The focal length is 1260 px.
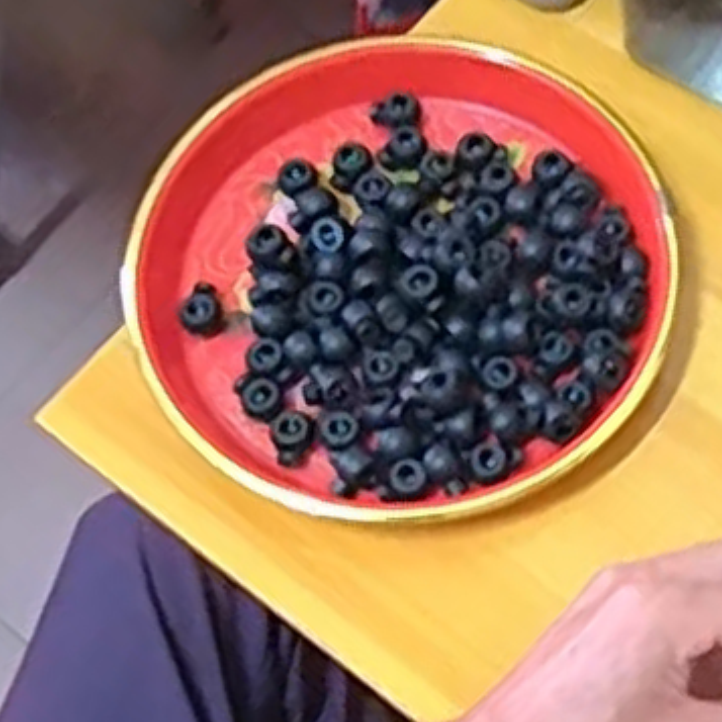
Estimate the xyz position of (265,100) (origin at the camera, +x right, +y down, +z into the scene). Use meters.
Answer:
(-0.040, -0.111, 0.561)

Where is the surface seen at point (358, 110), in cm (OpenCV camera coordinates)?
(0.0, -10.9, 56.7)

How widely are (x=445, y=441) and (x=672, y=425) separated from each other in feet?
0.303

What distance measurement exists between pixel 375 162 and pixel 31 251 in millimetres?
635

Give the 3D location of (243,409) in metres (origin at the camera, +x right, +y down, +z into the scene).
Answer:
(-0.047, 0.020, 0.513)

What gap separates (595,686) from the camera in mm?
386

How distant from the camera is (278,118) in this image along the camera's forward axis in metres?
0.565

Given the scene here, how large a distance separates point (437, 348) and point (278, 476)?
8.1 centimetres

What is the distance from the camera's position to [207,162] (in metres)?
0.557

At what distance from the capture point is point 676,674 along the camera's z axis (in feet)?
1.272

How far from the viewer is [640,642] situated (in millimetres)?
385

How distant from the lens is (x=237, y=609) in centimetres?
64.0

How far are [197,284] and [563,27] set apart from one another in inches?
8.07

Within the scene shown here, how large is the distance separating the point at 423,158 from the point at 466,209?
0.031 metres

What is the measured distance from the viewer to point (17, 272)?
1112mm

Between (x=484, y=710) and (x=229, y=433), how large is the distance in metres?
0.166

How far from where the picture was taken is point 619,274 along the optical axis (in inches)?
20.00

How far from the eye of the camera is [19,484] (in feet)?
3.365
